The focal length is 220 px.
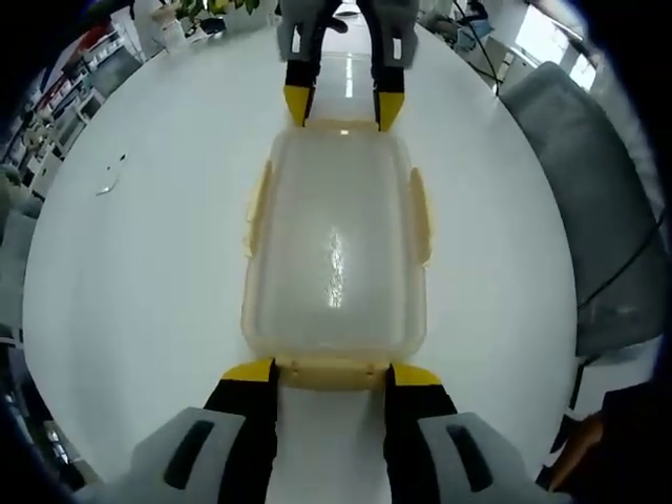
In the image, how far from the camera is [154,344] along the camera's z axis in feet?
0.40

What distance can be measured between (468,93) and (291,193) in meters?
0.34

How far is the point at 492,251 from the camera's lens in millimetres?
149

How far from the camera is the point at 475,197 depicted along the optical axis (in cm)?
16.3

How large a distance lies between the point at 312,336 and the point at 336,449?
8.5 centimetres

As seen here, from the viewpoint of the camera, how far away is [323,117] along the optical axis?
186 millimetres

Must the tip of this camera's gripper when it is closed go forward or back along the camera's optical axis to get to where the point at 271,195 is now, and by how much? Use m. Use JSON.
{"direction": "forward", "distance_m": 0.023}

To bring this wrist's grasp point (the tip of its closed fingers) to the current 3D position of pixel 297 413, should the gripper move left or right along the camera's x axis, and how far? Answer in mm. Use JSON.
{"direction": "left", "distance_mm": 19}

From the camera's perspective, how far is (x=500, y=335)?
0.13m

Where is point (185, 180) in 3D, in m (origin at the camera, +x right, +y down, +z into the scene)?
(-0.136, -0.075, 0.164)

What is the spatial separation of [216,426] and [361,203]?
0.15 m

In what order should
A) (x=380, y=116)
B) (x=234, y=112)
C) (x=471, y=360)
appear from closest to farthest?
(x=471, y=360)
(x=380, y=116)
(x=234, y=112)

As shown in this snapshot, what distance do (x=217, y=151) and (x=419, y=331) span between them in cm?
22.5

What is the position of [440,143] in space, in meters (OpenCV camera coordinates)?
(0.109, -0.117, 0.181)

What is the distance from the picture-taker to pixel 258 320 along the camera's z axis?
0.413 feet

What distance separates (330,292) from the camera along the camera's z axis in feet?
0.43

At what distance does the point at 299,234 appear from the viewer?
141mm

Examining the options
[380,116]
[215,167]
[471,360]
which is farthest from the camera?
[215,167]

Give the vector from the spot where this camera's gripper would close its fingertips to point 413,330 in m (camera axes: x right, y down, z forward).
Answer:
(0.053, -0.007, 0.003)

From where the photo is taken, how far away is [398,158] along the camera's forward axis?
166 mm

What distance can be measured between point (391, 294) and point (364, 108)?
190 mm

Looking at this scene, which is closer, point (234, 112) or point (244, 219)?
point (244, 219)

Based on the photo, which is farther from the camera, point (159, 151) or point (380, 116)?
point (159, 151)

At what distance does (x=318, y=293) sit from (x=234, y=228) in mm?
79

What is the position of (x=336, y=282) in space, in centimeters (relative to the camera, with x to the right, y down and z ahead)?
(0.3, 1.4, 13.3)

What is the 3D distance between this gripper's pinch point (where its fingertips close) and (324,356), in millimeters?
11

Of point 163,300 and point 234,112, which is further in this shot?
point 234,112
